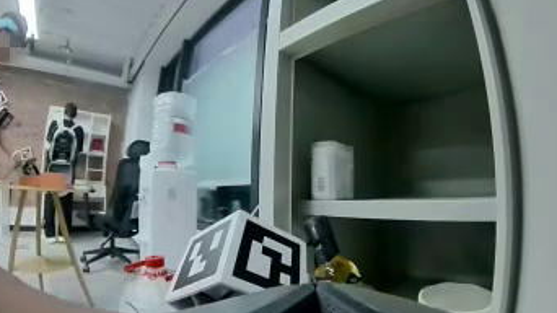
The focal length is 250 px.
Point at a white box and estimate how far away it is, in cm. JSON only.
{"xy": [243, 256], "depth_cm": 15.1}
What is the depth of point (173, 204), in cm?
128.5
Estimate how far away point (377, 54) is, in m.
0.380
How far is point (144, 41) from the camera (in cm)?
296.1
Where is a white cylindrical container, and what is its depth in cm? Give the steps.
Position in the image: (331, 157)
Endpoints: (332, 141), (332, 198)
Span in the image = 198 - 141 = 57 px
Actual span ≈ 7.8 cm
Depth = focal length * actual span / span in the image = 250 * 7.8 / 57 = 34.2 cm
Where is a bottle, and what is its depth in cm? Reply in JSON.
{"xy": [334, 268], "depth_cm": 26.7}
